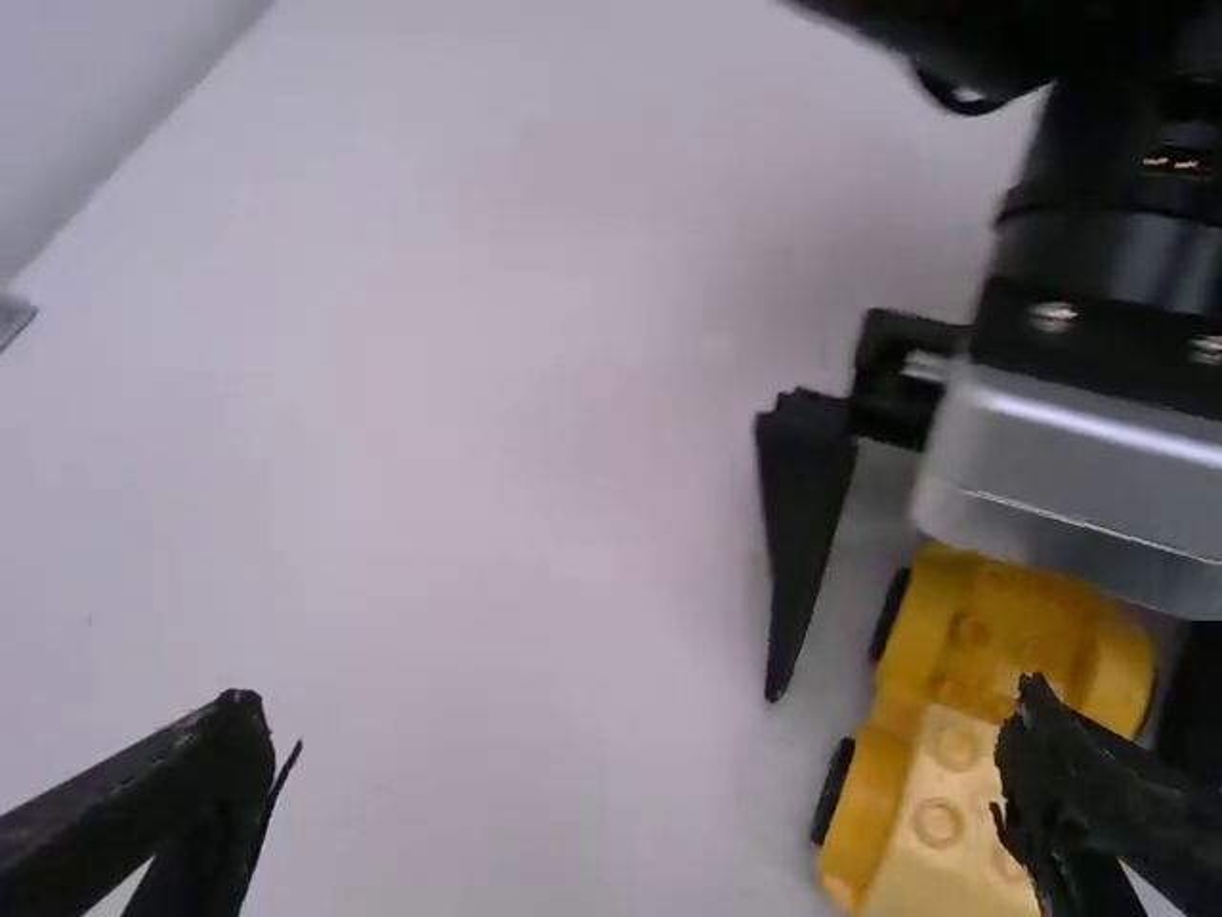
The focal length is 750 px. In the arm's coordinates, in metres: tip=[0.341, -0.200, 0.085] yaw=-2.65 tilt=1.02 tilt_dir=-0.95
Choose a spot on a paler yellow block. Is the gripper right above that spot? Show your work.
Paler yellow block: at (909, 849)
Going straight down, the gripper lands at: (725, 829)
Error right in the image ~ 0.041 m
Error up in the image ~ -0.008 m
Image right, in the arm's axes = (cos(yaw), sin(yaw)) = (cos(-2.65), sin(-2.65)) = (-0.882, -0.472)
Image up, in the arm's axes = (-sin(yaw), cos(yaw)) = (0.472, -0.882)
Move = error right * image right + error up * image up = 0.041 * (-0.882, -0.472) + (-0.008) * (0.472, -0.882) = (-0.040, -0.012) m
New position = tip + move = (0.341, -0.200) + (-0.040, -0.012) = (0.301, -0.212) m
Distance to move = sqrt((-0.040)**2 + (-0.012)**2) = 0.042 m
Lined up (within 0.02 m)? 0.042 >= 0.02, so no
